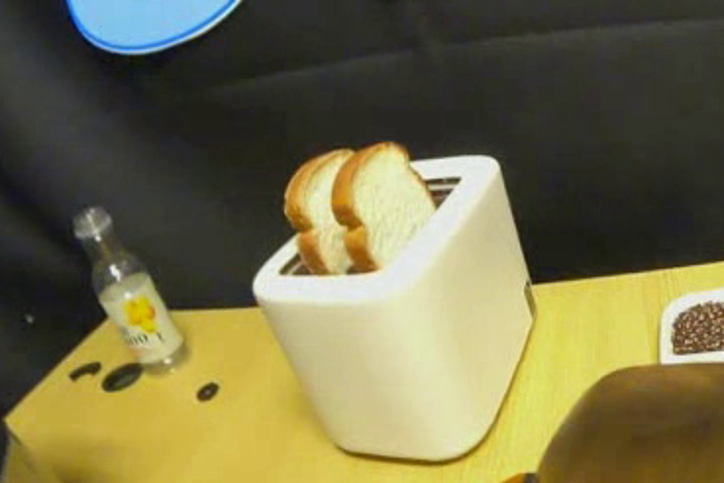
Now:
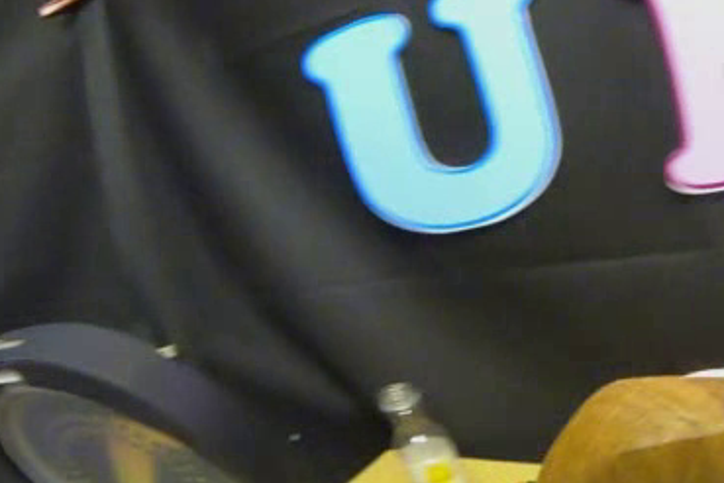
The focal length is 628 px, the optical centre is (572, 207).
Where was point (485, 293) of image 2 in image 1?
[186, 113]
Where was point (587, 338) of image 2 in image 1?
[287, 153]
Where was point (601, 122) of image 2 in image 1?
out of view
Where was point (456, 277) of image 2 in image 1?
[159, 102]
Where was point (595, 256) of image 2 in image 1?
[293, 65]
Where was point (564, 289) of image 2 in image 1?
[264, 104]
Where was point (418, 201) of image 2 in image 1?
[125, 21]
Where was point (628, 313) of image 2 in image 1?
[328, 125]
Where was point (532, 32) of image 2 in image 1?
out of view
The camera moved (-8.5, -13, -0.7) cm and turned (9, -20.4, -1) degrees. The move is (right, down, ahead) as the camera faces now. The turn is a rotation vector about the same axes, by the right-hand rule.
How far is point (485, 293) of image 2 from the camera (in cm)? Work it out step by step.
Same point in image 1: (186, 113)
Lens distortion: too large to triangulate
Depth by eye ≈ 73.7 cm
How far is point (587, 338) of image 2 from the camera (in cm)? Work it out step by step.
Same point in image 1: (287, 153)
Lens distortion: too large to triangulate
Depth by eye ≈ 70.8 cm
